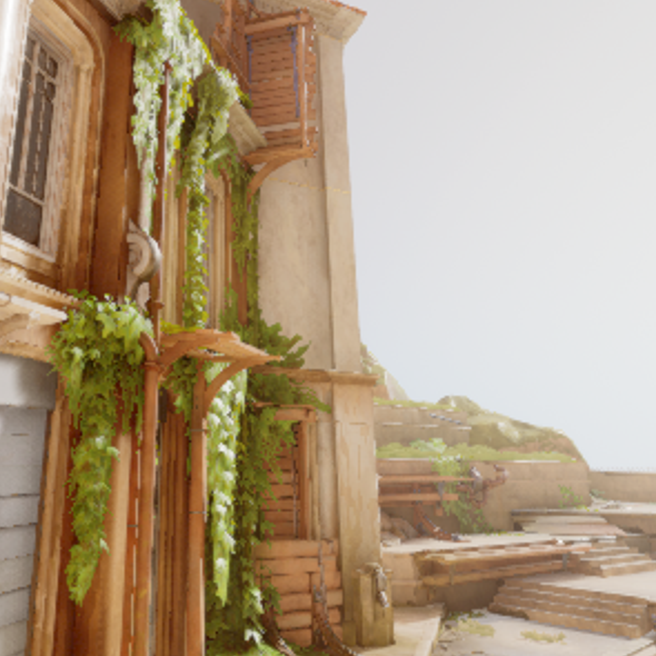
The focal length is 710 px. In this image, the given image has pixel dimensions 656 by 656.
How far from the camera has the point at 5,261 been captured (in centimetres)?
682

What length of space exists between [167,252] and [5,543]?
5114mm

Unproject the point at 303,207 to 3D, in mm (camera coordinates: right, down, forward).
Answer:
(-561, -2576, 14988)

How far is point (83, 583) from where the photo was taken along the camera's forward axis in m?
7.50

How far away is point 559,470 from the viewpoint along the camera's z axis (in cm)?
2606

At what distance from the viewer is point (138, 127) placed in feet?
27.5

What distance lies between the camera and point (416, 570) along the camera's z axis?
17.7 m

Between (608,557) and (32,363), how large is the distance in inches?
736

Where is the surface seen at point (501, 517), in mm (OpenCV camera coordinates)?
(4812, 5238, 24002)

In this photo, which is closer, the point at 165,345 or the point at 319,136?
the point at 165,345

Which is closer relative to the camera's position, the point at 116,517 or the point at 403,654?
the point at 116,517

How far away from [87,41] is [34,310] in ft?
14.2

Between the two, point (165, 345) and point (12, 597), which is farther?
point (165, 345)

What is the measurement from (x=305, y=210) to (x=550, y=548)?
1103 centimetres

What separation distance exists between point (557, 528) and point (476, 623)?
7718 millimetres

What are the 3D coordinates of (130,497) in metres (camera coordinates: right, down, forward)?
(-2.36, 1.91, 8.59)

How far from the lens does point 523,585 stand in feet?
62.7

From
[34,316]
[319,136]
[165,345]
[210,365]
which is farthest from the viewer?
[319,136]

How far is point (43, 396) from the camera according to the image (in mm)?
7315

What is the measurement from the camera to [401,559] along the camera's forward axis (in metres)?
17.7

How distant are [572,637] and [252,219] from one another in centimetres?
1033

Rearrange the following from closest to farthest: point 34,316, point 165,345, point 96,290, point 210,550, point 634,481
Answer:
point 34,316
point 96,290
point 165,345
point 210,550
point 634,481

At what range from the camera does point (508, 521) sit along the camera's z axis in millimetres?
24155
